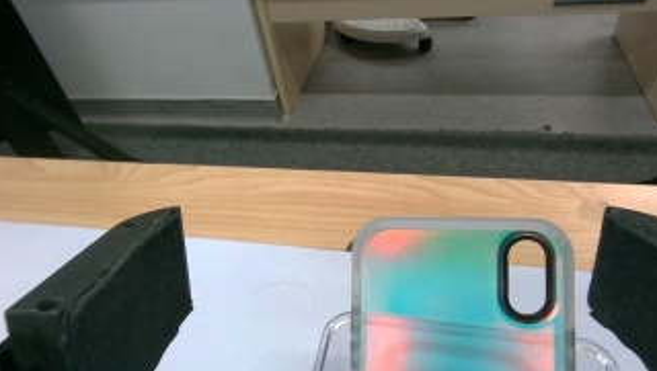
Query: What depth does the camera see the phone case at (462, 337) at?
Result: About 15.6 centimeters
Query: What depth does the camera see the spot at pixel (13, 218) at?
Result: About 38.9 centimeters
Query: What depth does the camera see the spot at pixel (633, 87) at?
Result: About 142.3 centimeters
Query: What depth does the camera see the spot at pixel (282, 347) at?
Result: About 24.5 centimeters
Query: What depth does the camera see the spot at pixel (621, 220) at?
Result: About 8.2 centimeters
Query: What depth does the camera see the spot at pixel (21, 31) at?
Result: About 122.0 centimeters
